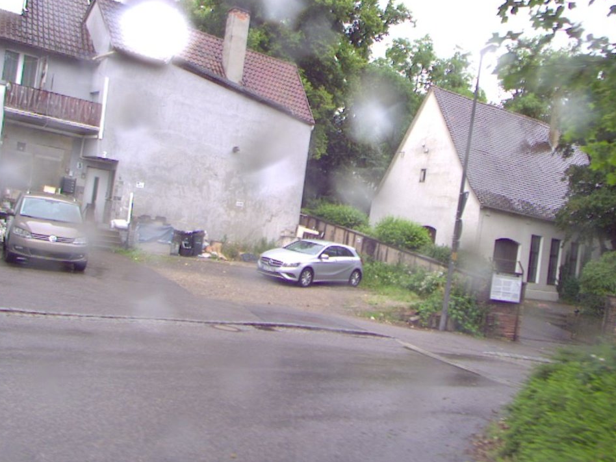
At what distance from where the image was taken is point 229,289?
17.4m

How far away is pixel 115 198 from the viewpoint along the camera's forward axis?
25102 mm

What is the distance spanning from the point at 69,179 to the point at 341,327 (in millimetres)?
15259

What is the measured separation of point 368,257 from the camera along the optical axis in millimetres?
25340

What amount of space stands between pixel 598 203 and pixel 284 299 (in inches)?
673

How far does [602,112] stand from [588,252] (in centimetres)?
3071

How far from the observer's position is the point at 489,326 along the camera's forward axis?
63.9 feet

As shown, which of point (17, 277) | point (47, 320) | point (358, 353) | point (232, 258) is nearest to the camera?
point (47, 320)

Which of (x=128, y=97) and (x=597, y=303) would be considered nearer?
(x=597, y=303)

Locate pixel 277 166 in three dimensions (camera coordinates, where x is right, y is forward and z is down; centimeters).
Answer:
(-135, 2839, -275)

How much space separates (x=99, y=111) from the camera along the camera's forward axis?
2460 centimetres

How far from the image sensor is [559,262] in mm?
33395

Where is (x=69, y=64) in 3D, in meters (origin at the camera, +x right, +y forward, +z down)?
(-9.21, 25.02, -6.21)

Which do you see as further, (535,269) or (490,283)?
(535,269)

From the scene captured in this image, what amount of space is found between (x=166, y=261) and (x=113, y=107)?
22.5 ft

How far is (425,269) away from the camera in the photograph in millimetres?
22286

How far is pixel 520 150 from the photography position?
35493 millimetres

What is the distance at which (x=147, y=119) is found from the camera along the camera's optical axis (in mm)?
25558

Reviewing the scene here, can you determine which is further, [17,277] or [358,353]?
[17,277]

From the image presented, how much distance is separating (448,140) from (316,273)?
15341mm

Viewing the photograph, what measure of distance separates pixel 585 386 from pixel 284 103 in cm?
2488

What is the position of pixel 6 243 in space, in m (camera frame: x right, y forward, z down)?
(-8.04, 17.20, 0.32)

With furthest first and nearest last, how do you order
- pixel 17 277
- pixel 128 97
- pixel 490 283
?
pixel 128 97, pixel 490 283, pixel 17 277
